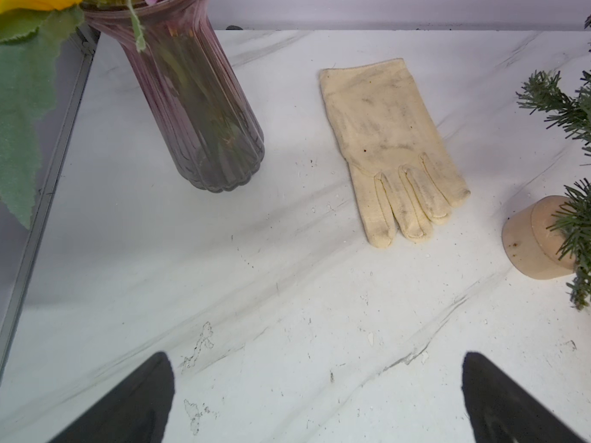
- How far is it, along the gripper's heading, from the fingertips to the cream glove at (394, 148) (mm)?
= 300
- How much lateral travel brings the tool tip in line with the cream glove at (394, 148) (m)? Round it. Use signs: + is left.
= -0.09
